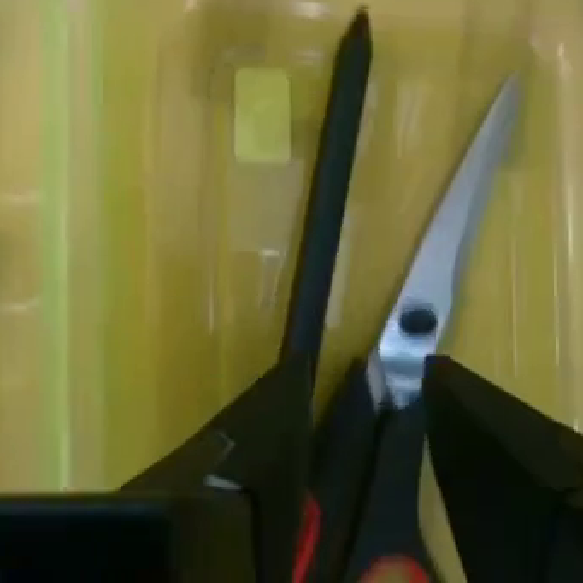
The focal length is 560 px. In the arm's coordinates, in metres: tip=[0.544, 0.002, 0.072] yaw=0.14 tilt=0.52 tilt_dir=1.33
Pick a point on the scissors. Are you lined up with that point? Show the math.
Scissors: pixel (359, 546)
Where the gripper would land: (325, 372)
Offset right in the picture: about 0.007 m
Offset up in the picture: about -0.042 m
Picture right, in the arm's axes = (cos(yaw), sin(yaw)) = (cos(0.14), sin(0.14)) = (0.990, 0.140)
Picture up, in the arm's axes = (-sin(yaw), cos(yaw)) = (-0.140, 0.990)
Move = offset right * picture right + offset up * picture up = 0.007 * (0.990, 0.140) + (-0.042) * (-0.140, 0.990) = (0.013, -0.041) m
Target = tip + move = (0.544, 0.002) + (0.013, -0.041) = (0.557, -0.039) m
Length of the move = sqrt(0.013^2 + (-0.041)^2) = 0.043 m
Lined up (within 0.02 m)? 0.043 >= 0.02, so no
